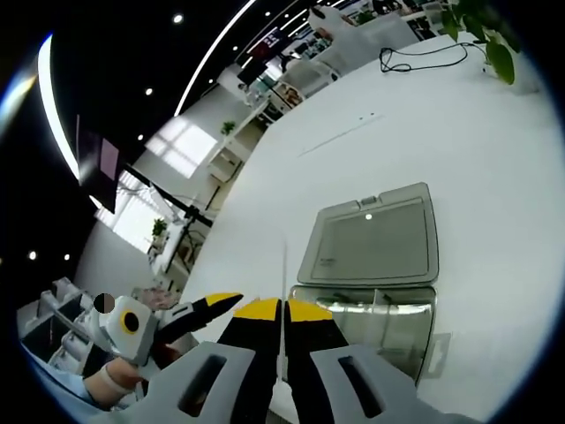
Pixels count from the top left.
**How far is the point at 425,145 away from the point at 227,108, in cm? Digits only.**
632.6

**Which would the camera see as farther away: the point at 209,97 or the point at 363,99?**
point at 209,97

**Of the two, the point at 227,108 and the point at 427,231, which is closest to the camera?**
point at 427,231

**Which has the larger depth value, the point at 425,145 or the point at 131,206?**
point at 131,206

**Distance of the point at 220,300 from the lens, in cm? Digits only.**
20.8

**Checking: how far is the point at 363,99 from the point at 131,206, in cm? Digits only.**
501.8

